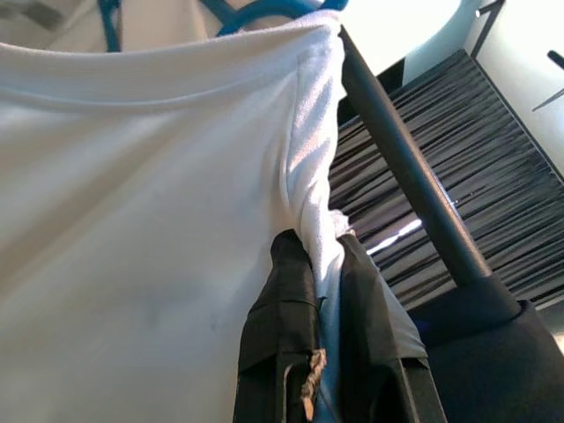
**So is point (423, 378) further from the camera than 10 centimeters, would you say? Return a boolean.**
False

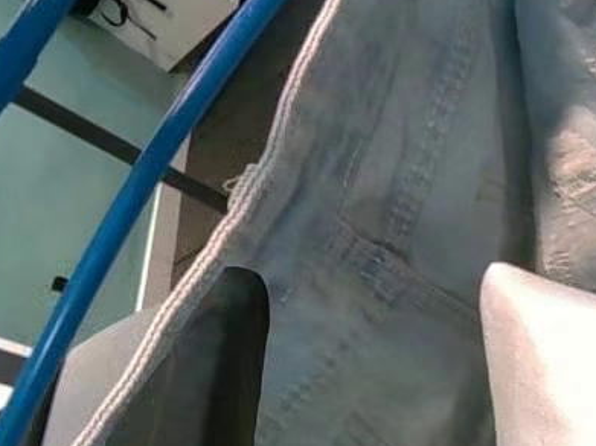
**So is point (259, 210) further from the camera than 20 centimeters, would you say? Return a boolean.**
False

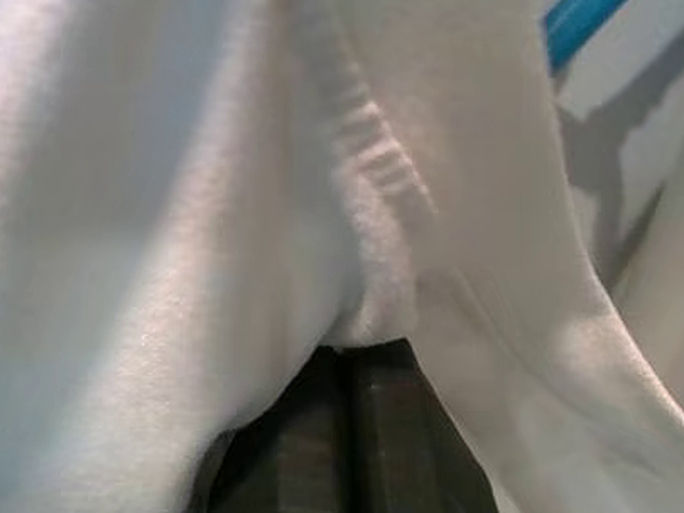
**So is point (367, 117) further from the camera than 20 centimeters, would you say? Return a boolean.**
False

